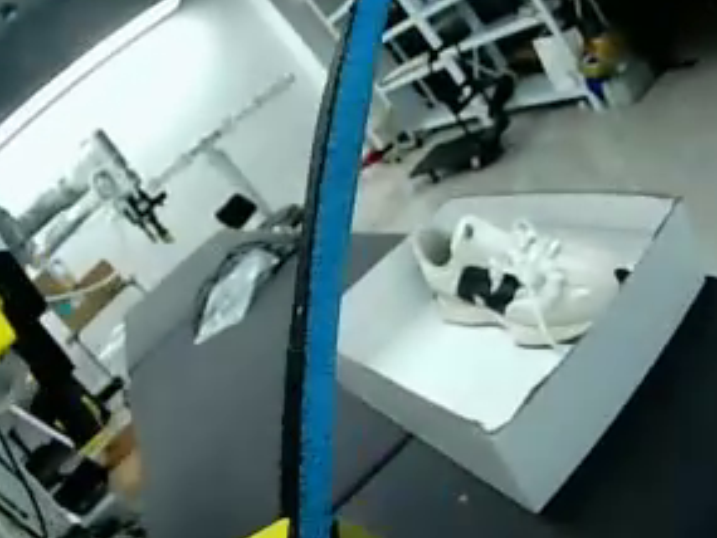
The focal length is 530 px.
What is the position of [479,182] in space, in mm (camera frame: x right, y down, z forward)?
(791, -578, 3416)

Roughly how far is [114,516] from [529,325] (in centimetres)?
221.8

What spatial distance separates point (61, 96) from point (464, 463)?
4771 mm

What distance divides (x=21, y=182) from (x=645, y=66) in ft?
15.908

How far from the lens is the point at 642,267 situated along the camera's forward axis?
0.393m

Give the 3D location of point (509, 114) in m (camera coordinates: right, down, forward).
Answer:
(1.214, -1.259, 4.054)

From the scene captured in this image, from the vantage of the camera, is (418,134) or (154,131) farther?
(418,134)

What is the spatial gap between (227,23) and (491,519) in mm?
5094

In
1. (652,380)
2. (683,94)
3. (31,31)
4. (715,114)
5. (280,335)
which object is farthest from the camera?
(31,31)

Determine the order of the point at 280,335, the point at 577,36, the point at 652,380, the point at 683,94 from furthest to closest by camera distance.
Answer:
the point at 577,36 → the point at 683,94 → the point at 280,335 → the point at 652,380

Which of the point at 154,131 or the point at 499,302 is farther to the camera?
the point at 154,131

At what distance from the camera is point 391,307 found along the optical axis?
28.07 inches

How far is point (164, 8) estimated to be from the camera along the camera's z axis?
4.293 meters

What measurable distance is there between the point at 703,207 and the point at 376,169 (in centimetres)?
376.7

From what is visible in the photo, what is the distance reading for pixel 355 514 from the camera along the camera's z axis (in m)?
0.493

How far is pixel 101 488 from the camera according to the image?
6.858 ft

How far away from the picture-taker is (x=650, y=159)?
230.2cm

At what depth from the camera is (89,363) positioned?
4.046 meters

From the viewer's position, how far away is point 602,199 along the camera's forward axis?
510 millimetres

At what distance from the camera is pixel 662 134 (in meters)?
2.393

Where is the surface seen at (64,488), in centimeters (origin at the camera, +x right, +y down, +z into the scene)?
(-129.5, 94.5, 194.2)

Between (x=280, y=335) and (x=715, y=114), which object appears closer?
(x=280, y=335)

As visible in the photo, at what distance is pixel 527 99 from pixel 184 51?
299.4 cm
